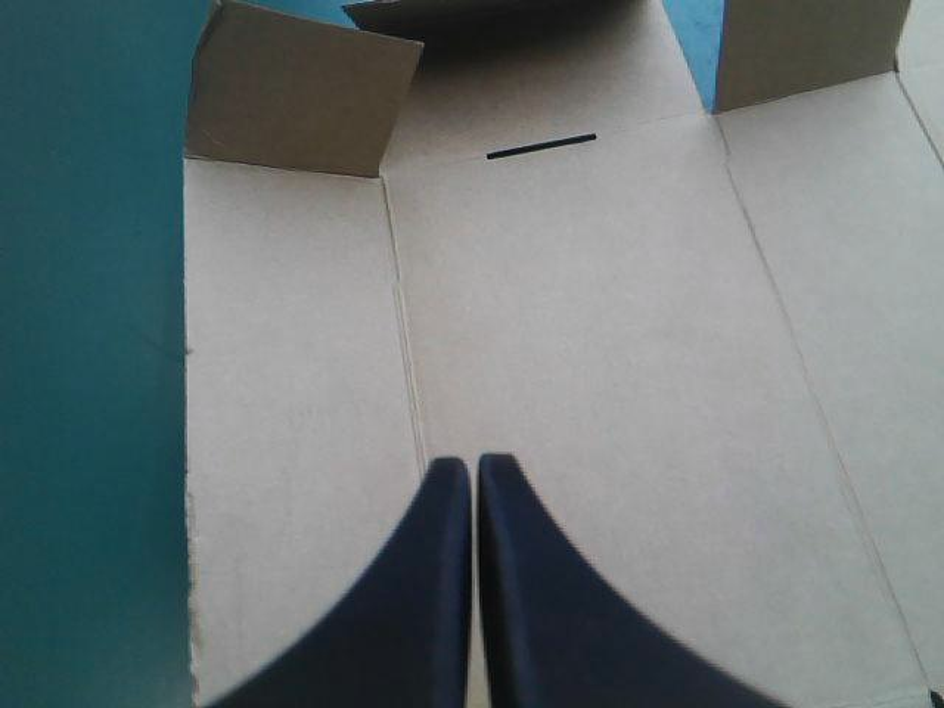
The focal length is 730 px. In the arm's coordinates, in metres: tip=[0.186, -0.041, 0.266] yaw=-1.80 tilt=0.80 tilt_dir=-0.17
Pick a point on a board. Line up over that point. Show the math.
Board: at (590, 326)
Spot straight below the gripper: (502, 599)
Gap right in the picture ~ 0.047 m
Gap up in the picture ~ 0.119 m
Picture right, in the arm's axes = (cos(yaw), sin(yaw)) = (cos(-1.80), sin(-1.80)) = (-0.227, -0.974)
Picture up, in the arm's axes = (-sin(yaw), cos(yaw)) = (0.974, -0.227)
Move = gap right * picture right + gap up * picture up = 0.047 * (-0.227, -0.974) + 0.119 * (0.974, -0.227) = (0.105, -0.073) m
Goal = tip + move = (0.186, -0.041) + (0.105, -0.073) = (0.291, -0.114) m
Distance to move = sqrt(0.105**2 + (-0.073)**2) = 0.128 m
Already lined up (within 0.02 m)? 0.128 >= 0.02, so no
